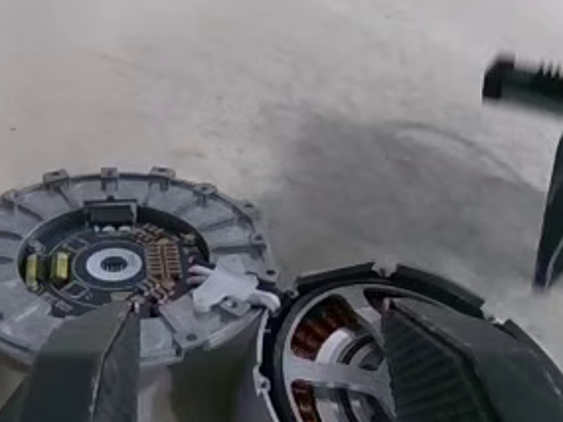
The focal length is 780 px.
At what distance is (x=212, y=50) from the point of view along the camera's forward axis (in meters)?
0.36

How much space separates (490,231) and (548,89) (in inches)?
3.72

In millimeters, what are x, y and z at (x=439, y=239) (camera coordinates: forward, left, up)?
(311, -61, -12)

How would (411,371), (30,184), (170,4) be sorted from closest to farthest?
(411,371)
(30,184)
(170,4)

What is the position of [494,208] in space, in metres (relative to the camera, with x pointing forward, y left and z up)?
(0.344, -0.091, 0.000)

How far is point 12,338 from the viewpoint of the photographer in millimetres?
188

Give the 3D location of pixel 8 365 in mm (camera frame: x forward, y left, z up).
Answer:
(196, 71, -41)

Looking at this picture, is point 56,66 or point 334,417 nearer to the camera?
point 334,417

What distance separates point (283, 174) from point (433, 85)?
0.14 meters

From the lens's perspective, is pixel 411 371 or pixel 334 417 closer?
pixel 411 371

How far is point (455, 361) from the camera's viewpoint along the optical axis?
81 millimetres

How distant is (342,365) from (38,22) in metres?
0.21

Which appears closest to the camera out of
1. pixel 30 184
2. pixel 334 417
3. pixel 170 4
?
pixel 334 417

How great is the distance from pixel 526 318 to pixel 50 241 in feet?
0.58

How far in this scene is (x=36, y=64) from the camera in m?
0.30

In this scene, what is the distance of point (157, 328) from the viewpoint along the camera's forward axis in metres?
0.20

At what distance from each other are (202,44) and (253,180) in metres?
0.10

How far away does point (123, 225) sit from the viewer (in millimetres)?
231

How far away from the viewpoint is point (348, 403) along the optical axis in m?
0.19

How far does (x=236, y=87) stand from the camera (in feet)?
1.12

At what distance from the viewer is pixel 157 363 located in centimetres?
19.3

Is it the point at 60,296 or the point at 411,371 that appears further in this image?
the point at 60,296

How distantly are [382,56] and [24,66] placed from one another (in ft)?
0.64
